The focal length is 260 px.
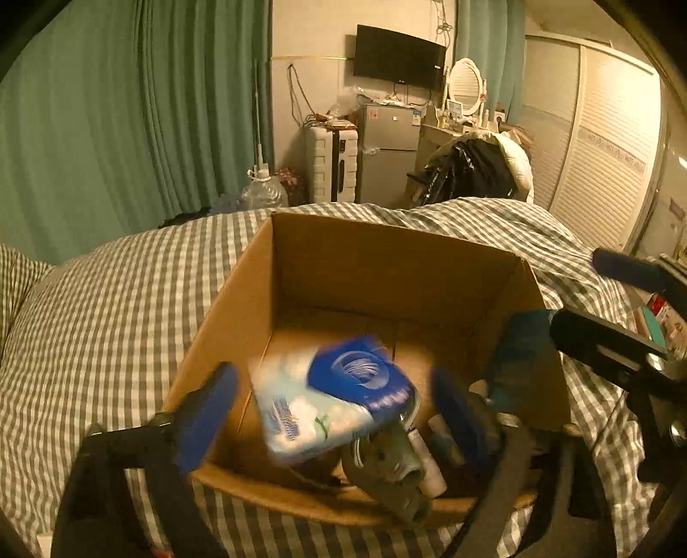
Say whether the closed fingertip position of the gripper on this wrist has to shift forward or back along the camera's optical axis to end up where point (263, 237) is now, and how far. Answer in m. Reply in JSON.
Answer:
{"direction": "forward", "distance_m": 0.060}

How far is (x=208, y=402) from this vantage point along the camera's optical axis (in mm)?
80

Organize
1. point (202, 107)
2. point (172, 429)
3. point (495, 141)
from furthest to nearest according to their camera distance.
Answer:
point (202, 107)
point (495, 141)
point (172, 429)

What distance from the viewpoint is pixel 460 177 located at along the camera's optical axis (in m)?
0.987

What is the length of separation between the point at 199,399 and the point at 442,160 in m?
1.297

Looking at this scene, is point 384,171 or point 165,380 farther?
point 384,171

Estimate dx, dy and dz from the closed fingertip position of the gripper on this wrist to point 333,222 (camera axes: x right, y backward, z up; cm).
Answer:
(0.0, -6.4, 8.8)

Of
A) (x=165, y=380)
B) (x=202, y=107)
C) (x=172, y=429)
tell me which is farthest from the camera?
(x=202, y=107)

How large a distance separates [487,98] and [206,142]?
91.25 inches

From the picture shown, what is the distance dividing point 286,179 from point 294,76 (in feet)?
2.571

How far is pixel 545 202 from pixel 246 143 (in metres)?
2.558

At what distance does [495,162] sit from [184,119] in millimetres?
1904

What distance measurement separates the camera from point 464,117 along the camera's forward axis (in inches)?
61.19

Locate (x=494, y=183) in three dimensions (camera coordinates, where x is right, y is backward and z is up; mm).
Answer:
(682, -897, 467)

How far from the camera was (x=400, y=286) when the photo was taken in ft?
0.746

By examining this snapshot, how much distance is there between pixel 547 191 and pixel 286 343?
2581mm

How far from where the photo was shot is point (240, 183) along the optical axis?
70.98 inches

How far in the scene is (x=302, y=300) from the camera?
0.257 meters

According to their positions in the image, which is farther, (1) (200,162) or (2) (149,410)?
(1) (200,162)

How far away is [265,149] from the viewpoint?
1.687 m

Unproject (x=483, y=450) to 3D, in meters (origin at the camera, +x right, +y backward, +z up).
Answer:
(0.046, -0.062, -0.048)

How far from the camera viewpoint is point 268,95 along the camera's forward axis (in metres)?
1.404

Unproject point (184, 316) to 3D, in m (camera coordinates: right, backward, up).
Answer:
(-0.163, -0.259, -0.024)

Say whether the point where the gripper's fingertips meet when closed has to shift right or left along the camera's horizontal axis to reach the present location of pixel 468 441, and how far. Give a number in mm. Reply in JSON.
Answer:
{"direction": "right", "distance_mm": 46}

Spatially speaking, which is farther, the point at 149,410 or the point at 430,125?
the point at 430,125

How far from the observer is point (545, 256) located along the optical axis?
316 millimetres

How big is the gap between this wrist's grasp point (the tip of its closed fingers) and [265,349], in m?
0.116
